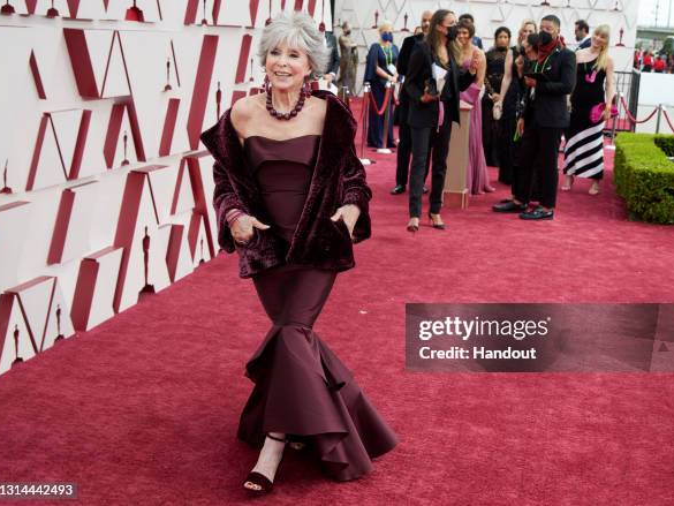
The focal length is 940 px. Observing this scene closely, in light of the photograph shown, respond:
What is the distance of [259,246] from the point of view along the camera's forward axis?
136 inches

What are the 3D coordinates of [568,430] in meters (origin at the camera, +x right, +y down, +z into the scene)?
(0.99, 0.76, 4.01)

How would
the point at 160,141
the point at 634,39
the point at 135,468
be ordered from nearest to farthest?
the point at 135,468 → the point at 160,141 → the point at 634,39

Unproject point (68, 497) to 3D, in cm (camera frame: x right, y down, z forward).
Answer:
(-94, 86, 330)

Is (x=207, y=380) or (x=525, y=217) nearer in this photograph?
(x=207, y=380)

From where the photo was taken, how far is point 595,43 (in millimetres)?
9065

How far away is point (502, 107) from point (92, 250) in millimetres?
6172

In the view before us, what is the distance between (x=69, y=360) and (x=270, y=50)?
2.16 metres

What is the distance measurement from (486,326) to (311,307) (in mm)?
2194

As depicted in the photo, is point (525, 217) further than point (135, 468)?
Yes

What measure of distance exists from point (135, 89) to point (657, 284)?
372 centimetres

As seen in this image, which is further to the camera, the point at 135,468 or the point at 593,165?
the point at 593,165

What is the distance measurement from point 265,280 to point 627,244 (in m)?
4.96

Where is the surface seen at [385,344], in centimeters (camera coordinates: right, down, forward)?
(26, 50, 512)

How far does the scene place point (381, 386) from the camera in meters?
4.50

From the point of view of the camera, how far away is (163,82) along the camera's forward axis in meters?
6.02

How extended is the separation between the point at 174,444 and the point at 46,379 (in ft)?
3.31

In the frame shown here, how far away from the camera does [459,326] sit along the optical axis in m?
5.48

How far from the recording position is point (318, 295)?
3495mm

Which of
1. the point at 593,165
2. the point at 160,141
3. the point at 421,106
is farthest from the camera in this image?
the point at 593,165

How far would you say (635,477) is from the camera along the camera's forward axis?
3564 mm

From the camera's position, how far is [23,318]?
4.66 m

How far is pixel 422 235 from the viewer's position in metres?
7.86
